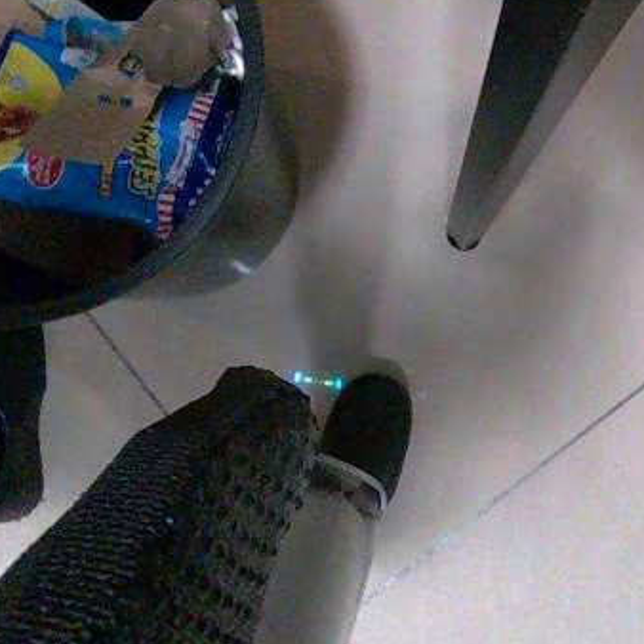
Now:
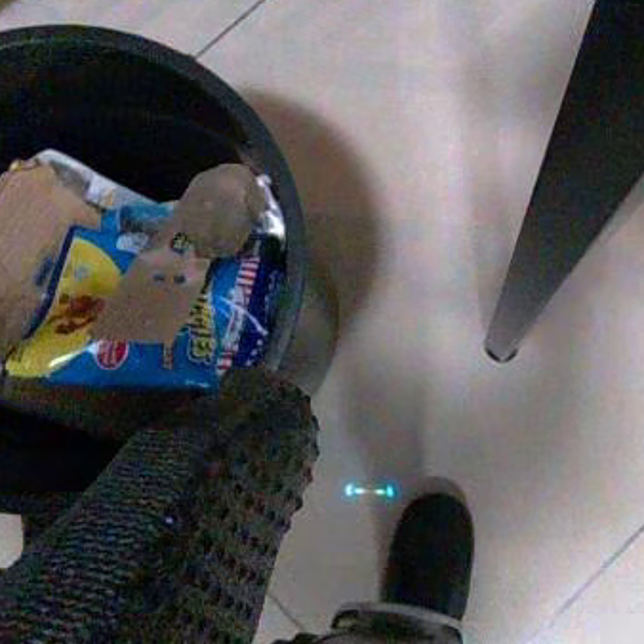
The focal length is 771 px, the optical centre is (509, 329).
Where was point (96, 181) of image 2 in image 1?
out of view
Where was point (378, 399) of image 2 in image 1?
[329, 271]
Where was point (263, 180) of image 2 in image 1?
[230, 14]
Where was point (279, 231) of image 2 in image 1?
[240, 70]
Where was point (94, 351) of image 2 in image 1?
[25, 167]
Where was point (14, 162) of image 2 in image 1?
out of view
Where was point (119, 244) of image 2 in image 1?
[63, 57]
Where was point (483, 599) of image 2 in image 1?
[413, 483]
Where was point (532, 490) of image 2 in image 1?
[476, 384]
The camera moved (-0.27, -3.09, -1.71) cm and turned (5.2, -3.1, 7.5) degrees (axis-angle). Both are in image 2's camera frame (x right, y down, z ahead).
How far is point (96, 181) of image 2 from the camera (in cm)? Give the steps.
Match in image 1: out of view, so can't triangulate
Depth: about 53.5 cm
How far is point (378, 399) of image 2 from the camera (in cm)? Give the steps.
Match in image 1: (329, 271)
Lens distortion: small
With the camera's turn undone = (329, 271) rotated by (-5.2, 3.1, -7.5) degrees = (371, 362)
Disparity in y = 362 - 399 = -37 px
Pixels from centre = 362 - 329 = 33 px
Depth = (focal length * move down - pixels from centre * move ahead) / disparity = (771 * (-3.09) - 33 * (-1.71)) / (-37) = (-2382.39 - (-56.43)) / (-37) = -2325.96 / (-37) = 62.9 cm
